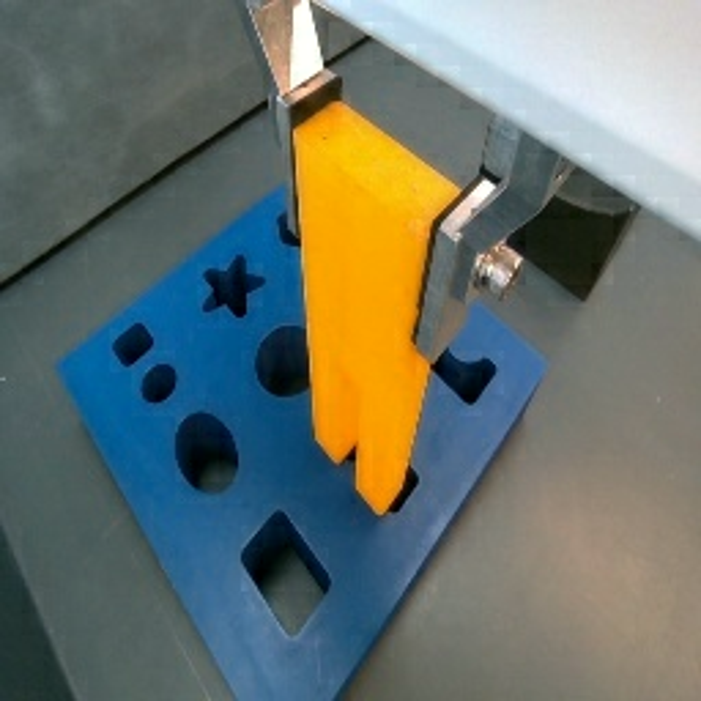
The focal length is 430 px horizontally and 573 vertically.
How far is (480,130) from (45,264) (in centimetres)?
44.5

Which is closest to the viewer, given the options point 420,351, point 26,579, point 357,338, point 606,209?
point 420,351

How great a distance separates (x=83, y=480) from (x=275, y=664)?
0.582 ft

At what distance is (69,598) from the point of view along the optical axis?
25.7 centimetres

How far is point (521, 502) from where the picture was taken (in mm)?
283

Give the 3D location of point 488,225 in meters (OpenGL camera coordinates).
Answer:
(0.035, 0.023, -0.103)

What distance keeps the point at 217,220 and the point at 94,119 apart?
13.2 cm

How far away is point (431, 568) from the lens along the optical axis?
26.5 cm

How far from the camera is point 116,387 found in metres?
0.265

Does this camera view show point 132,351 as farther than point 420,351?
Yes

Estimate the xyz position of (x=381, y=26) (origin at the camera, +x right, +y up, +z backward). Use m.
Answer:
(0.008, 0.047, -0.082)

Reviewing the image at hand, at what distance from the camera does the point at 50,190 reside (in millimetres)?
379

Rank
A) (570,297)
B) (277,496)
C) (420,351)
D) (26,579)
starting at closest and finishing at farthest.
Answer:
(420,351)
(277,496)
(26,579)
(570,297)

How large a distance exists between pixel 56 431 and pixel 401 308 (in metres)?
0.291

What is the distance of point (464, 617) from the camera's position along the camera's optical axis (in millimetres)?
252

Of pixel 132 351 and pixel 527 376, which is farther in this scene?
pixel 132 351

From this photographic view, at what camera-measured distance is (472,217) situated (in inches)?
4.10

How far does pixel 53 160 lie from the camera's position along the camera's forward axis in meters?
0.379

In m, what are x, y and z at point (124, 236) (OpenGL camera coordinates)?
(-0.202, 0.081, -0.396)

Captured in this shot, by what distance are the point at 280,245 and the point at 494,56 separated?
26.0cm

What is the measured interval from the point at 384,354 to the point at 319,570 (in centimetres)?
12.5

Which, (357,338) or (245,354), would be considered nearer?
(357,338)

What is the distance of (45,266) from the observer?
379mm
